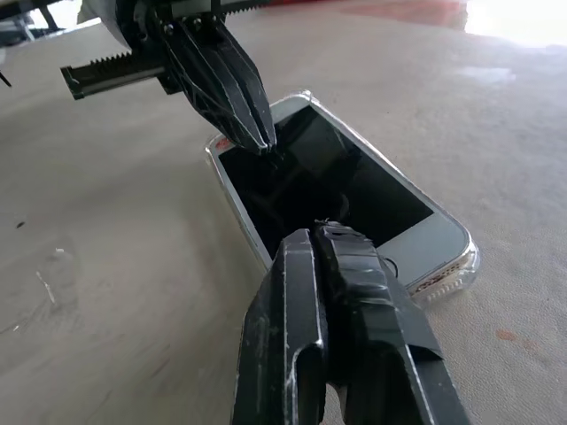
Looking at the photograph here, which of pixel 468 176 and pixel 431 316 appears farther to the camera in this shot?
pixel 468 176

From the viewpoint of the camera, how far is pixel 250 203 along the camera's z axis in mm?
122

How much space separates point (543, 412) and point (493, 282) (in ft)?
0.109

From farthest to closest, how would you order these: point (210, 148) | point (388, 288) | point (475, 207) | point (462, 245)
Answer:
point (210, 148) → point (475, 207) → point (462, 245) → point (388, 288)

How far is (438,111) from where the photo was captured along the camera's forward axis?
6.23 inches

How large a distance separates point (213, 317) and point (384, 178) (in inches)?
3.07

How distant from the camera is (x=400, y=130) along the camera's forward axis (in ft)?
0.489

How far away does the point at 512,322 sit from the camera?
8.3 centimetres

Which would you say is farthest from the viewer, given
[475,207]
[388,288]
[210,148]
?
[210,148]

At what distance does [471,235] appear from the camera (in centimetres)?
10.4

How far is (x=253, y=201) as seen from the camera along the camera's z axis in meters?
0.122

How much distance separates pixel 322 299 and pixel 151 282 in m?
0.069

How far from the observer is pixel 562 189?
0.371 ft

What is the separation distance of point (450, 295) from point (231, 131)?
3.76 inches

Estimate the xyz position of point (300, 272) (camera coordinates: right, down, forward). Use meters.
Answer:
(0.005, 0.012, 0.071)

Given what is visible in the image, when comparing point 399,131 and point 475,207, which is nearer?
point 475,207

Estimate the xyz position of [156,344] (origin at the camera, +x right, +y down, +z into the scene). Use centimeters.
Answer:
(-3.3, 3.6, 9.5)

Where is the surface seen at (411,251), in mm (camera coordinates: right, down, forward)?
(37, 11, 97)

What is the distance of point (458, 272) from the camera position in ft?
0.295

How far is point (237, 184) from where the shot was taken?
127mm

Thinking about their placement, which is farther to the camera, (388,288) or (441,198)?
(441,198)

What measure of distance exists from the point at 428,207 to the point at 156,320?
3.80 inches

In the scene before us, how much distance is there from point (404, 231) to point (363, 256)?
42 millimetres
